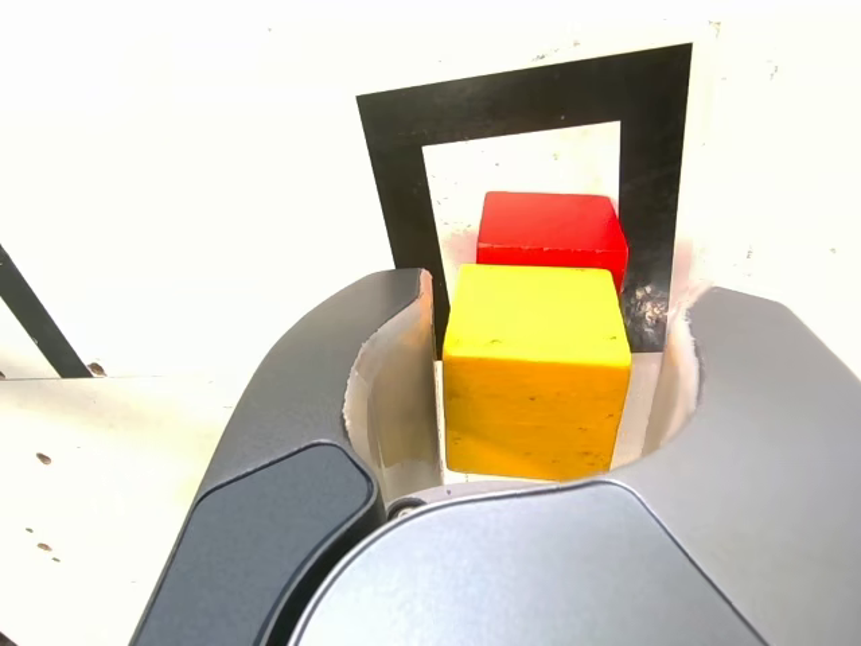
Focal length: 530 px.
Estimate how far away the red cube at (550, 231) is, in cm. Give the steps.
Physical size ~ 4.2 cm
Opposite edges: (481, 217), (628, 247)
Size in the image = sqrt((628 - 481)**2 + (247 - 217)**2) = 150 px
Depth = focal length * physical size / size in the image = 530 * 4.2 / 150 = 14.8 cm
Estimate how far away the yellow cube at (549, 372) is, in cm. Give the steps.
Physical size ~ 3.8 cm
Opposite edges: (444, 370), (628, 375)
Size in the image = sqrt((628 - 444)**2 + (375 - 370)**2) = 184 px
Depth = focal length * physical size / size in the image = 530 * 3.8 / 184 = 10.9 cm
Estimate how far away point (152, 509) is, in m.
0.327
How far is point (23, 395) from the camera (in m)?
0.281
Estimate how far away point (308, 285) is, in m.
0.209
